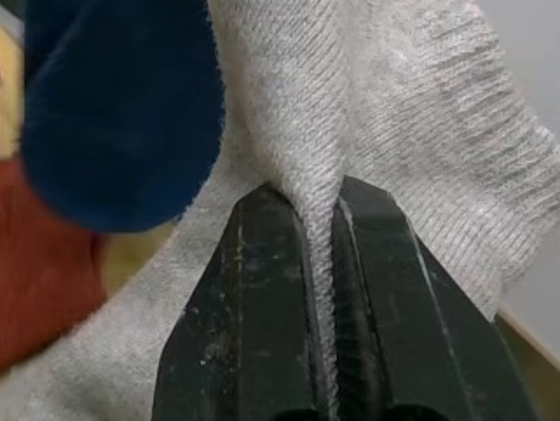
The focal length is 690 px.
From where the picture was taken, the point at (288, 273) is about 7 centimeters away.
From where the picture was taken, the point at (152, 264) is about 12 centimeters away.
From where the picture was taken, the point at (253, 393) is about 6 centimeters away.
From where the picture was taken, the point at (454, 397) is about 6 centimeters away.
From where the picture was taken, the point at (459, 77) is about 11 centimeters away.
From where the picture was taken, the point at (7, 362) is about 26 centimeters away.
